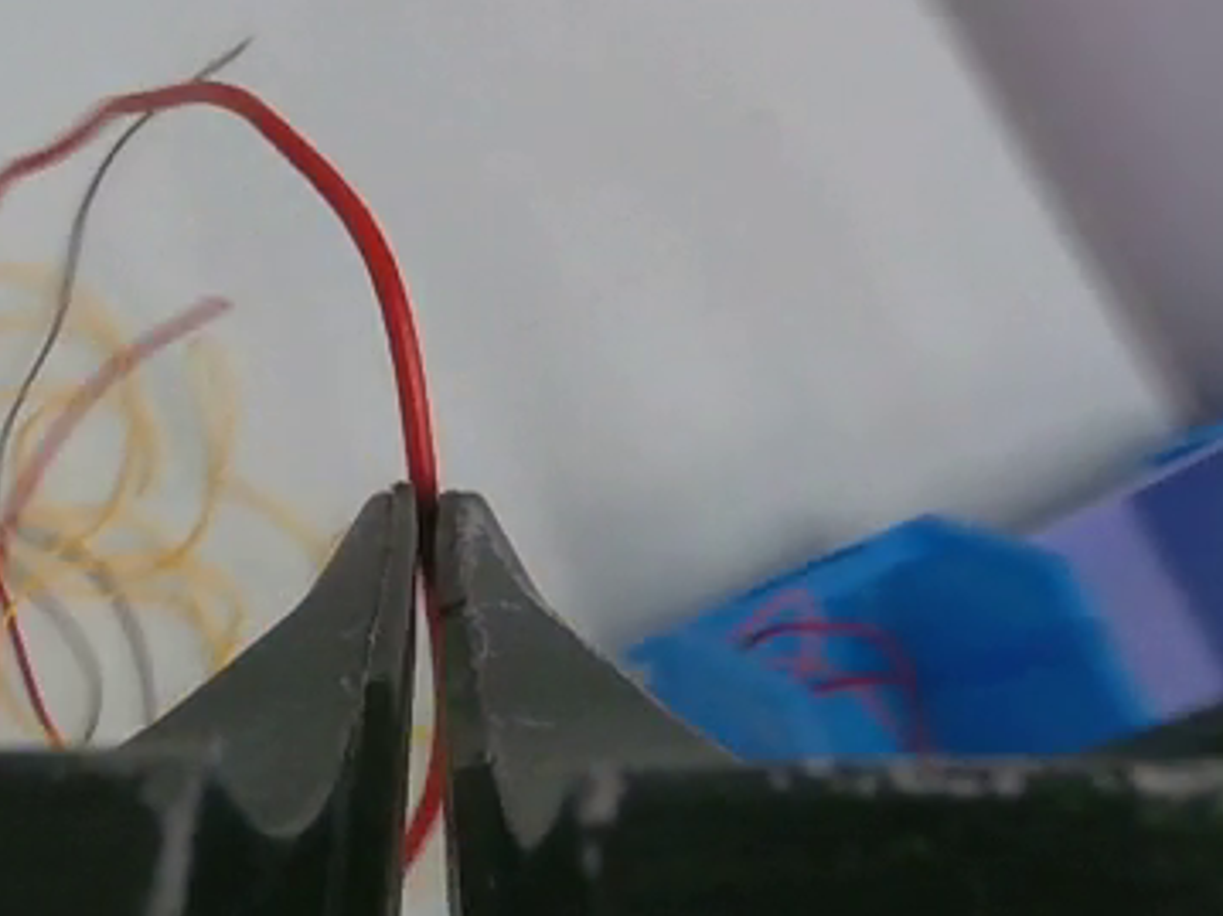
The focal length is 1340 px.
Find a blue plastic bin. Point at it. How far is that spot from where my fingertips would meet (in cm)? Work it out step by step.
Where the fingertips would meet: at (420, 513), depth ≈ 14.9 cm
Blue plastic bin: at (1013, 665), depth ≈ 54.7 cm
Ahead = object depth - fingertip depth = 54.7 - 14.9 = 39.8 cm
Right of the fingertips ≈ 24.0 cm
Down from the fingertips ≈ 11.1 cm
Distance = √(ahead² + right² + down²) = √(39.8² + 24.0² + 11.1²) = 47.8 cm
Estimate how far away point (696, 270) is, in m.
0.65
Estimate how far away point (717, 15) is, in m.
0.72
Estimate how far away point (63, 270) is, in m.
0.54
